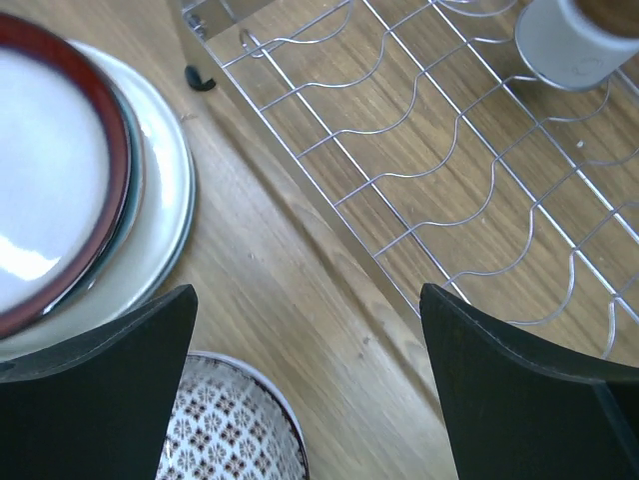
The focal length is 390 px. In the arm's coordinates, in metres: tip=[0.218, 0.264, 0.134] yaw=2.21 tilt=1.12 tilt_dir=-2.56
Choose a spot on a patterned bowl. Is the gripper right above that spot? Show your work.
Patterned bowl: pixel (234, 427)
Going straight down, the gripper lands at: (293, 315)
Error right in the picture ≈ -0.035 m
Error up in the picture ≈ -0.064 m
Picture right, in the arm's axes = (cos(yaw), sin(yaw)) = (cos(2.21), sin(2.21)) = (-0.597, 0.803)
Picture up, in the arm's axes = (-sin(yaw), cos(yaw)) = (-0.803, -0.597)
Move = error right · picture right + error up · picture up = -0.035 · (-0.597, 0.803) + (-0.064) · (-0.803, -0.597) = (0.072, 0.010) m
Target = tip + move = (0.218, 0.264) + (0.072, 0.010) = (0.290, 0.274) m
Length of the move = √(0.072² + 0.010²) = 0.073 m
Lined up (within 0.02 m)? 0.073 ≥ 0.02, so no
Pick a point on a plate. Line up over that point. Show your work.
Plate: pixel (152, 249)
Going straight down, the gripper lands at: (293, 315)
Error right in the picture ≈ -0.089 m
Error up in the picture ≈ 0.038 m
Picture right, in the arm's axes = (cos(yaw), sin(yaw)) = (cos(2.21), sin(2.21)) = (-0.597, 0.803)
Picture up, in the arm's axes = (-sin(yaw), cos(yaw)) = (-0.803, -0.597)
Move = error right · picture right + error up · picture up = -0.089 · (-0.597, 0.803) + 0.038 · (-0.803, -0.597) = (0.023, -0.094) m
Target = tip + move = (0.218, 0.264) + (0.023, -0.094) = (0.241, 0.170) m
Length of the move = √(0.023² + (-0.094)²) = 0.097 m
Lined up already (within 0.02 m)? 0.097 ≥ 0.02, so no
